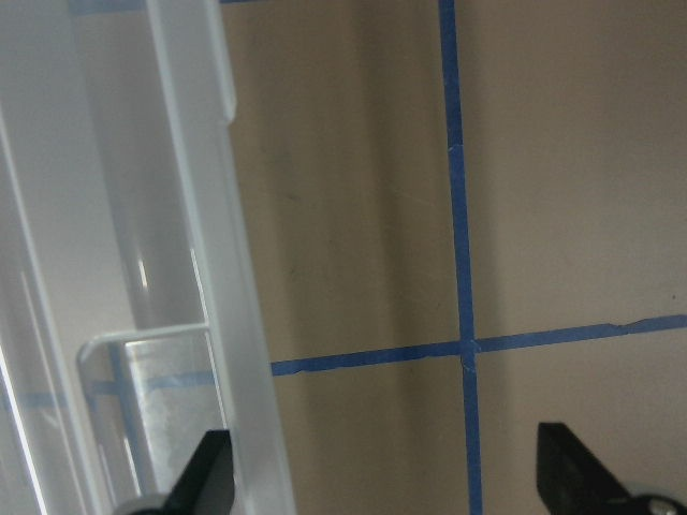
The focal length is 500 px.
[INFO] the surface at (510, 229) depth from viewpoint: 33.3cm
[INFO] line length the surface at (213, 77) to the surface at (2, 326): 21.0cm
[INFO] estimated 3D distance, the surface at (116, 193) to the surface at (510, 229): 25.6cm
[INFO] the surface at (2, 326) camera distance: 31.8cm
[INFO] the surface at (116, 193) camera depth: 31.1cm
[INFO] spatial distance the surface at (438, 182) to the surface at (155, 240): 18.6cm
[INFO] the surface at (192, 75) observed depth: 30.3cm
